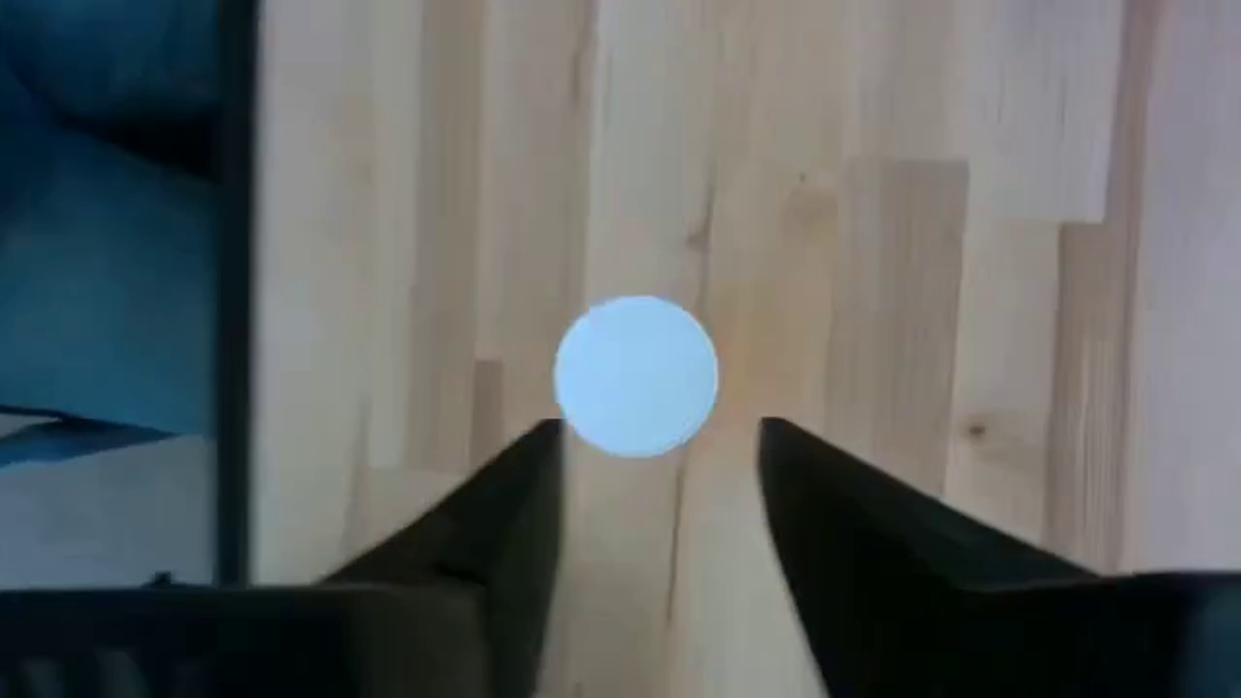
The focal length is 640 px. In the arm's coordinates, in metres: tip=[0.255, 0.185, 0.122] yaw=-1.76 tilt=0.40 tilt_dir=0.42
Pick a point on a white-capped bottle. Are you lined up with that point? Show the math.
White-capped bottle: pixel (638, 379)
Going straight down, the gripper lands at: (711, 405)
Error right in the image ≈ -0.020 m
Error up in the image ≈ 0.007 m
Image right, in the arm's axes = (cos(yaw), sin(yaw)) = (cos(-1.76), sin(-1.76)) = (-0.188, -0.982)
Image up, in the arm's axes = (-sin(yaw), cos(yaw)) = (0.982, -0.188)
Move = error right × image right + error up × image up = -0.020 × (-0.188, -0.982) + 0.007 × (0.982, -0.188) = (0.011, 0.018) m
Target = tip + move = (0.255, 0.185) + (0.011, 0.018) = (0.266, 0.203) m
Distance to move = √(0.011² + 0.018²) = 0.021 m
Lined up (within 0.02 m)? 0.021 ≥ 0.02, so no
